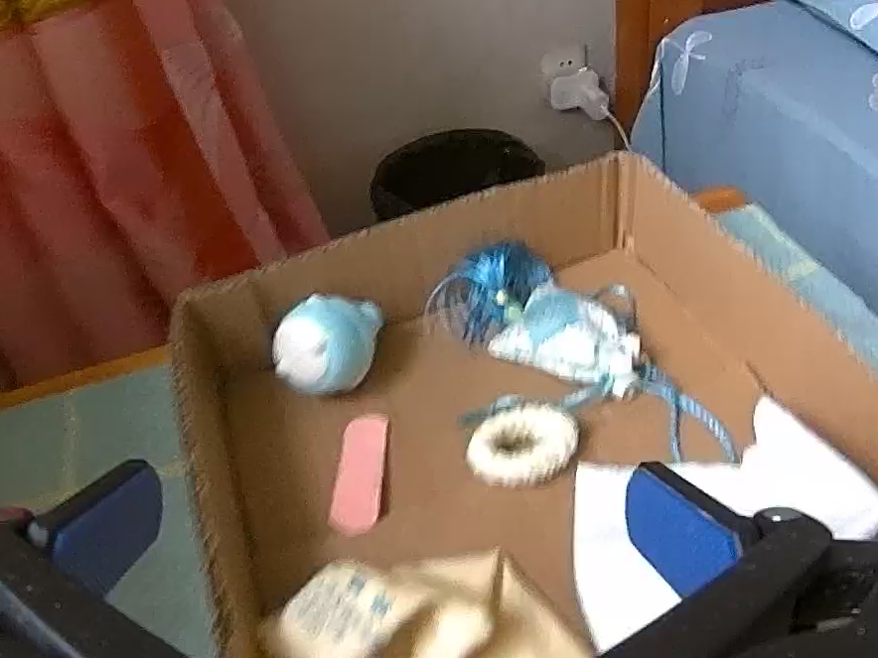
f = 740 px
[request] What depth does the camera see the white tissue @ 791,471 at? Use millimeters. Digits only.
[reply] 239
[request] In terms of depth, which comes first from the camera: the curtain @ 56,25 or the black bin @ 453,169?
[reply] curtain
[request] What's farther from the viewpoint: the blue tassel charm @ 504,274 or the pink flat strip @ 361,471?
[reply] blue tassel charm
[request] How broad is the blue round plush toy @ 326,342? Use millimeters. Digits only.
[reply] 49
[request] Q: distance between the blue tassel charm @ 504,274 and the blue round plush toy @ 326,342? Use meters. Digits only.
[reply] 0.101
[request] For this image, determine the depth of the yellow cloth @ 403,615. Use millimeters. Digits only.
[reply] 229
